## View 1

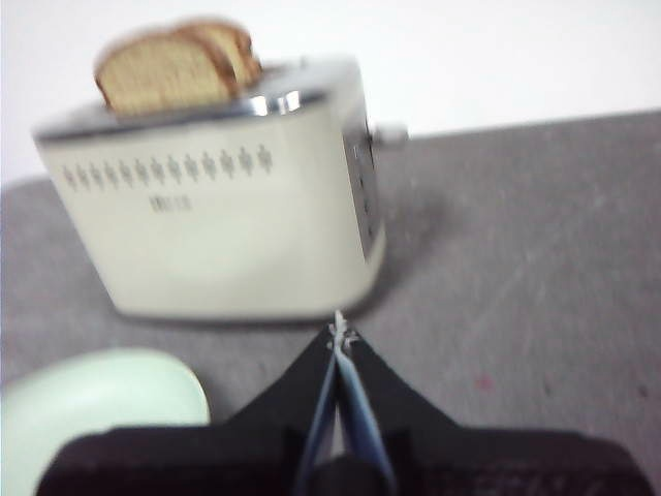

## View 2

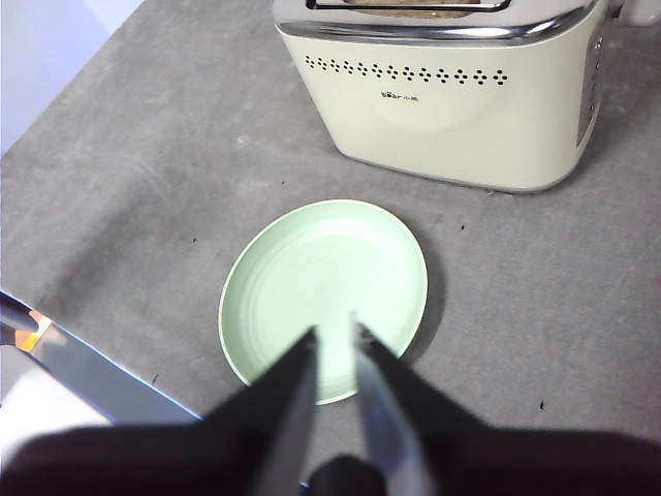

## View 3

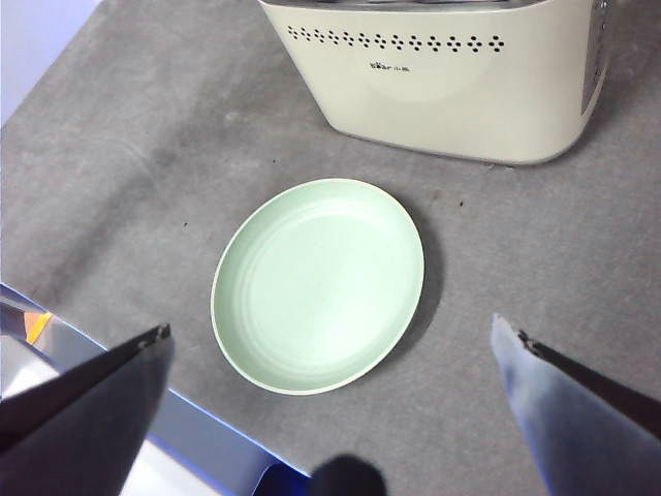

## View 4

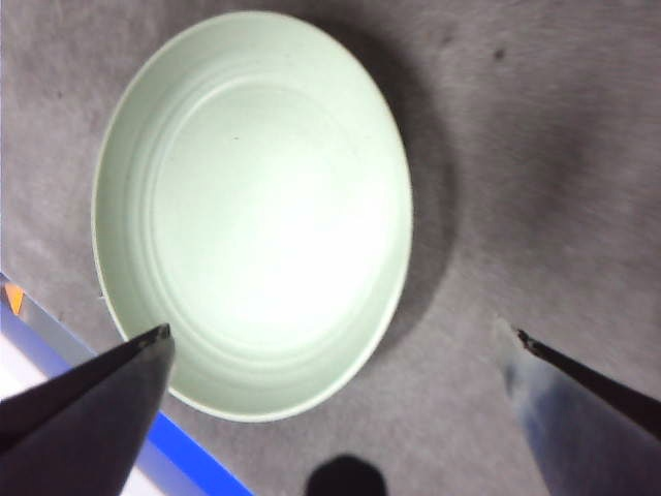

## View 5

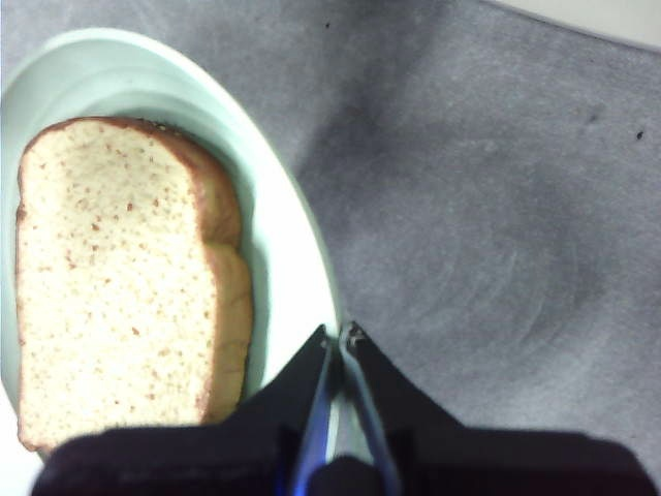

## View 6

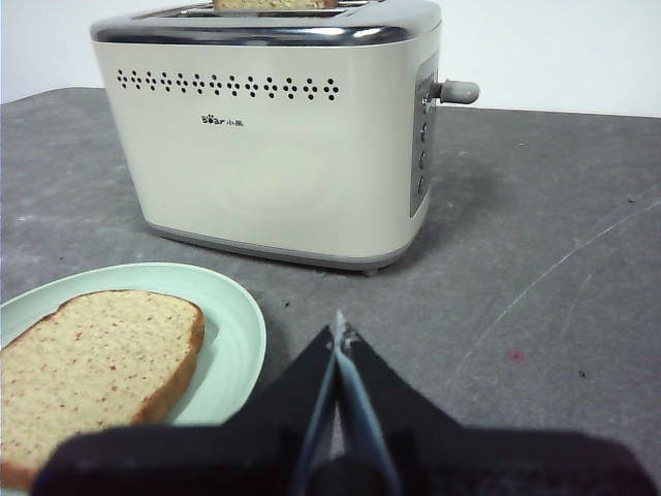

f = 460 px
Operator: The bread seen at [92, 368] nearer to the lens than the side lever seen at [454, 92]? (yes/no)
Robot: Yes
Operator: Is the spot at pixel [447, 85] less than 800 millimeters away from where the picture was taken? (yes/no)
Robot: Yes
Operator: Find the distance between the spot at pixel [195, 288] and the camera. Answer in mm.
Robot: Roughly 334 millimeters
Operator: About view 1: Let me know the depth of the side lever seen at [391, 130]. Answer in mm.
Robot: Roughly 378 millimeters
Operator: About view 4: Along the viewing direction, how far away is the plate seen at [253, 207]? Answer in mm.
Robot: Roughly 246 millimeters
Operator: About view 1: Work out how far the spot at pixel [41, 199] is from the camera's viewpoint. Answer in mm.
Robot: Roughly 839 millimeters
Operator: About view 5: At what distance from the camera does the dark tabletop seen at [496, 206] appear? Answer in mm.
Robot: Roughly 267 millimeters
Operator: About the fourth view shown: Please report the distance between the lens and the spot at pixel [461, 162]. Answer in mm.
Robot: Roughly 202 millimeters
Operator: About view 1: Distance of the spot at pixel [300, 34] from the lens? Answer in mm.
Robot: Roughly 722 millimeters
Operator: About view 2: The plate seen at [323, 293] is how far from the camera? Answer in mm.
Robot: Roughly 434 millimeters
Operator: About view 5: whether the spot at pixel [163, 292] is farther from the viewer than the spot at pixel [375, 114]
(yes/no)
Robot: No
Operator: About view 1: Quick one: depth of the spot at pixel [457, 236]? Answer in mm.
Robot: Roughly 467 millimeters
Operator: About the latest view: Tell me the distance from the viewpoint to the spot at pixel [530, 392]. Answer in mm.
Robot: Roughly 266 millimeters
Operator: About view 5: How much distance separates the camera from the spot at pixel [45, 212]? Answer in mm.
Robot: Roughly 186 millimeters
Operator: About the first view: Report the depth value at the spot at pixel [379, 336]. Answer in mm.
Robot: Roughly 358 millimeters
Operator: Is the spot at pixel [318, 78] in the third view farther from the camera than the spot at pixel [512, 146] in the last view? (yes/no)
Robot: No
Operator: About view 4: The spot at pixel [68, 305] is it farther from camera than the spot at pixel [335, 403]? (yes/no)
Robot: Yes
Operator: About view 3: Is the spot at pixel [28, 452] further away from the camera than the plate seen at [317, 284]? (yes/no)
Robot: No
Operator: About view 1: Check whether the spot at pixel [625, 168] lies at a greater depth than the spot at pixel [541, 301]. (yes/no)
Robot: Yes
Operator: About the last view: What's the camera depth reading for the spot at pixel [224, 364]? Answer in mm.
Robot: Roughly 288 millimeters
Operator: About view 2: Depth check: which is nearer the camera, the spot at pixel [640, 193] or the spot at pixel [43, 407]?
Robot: The spot at pixel [640, 193]
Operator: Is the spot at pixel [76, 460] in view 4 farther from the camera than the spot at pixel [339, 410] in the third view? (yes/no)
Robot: No
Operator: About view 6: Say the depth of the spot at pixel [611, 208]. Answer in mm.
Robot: Roughly 441 millimeters
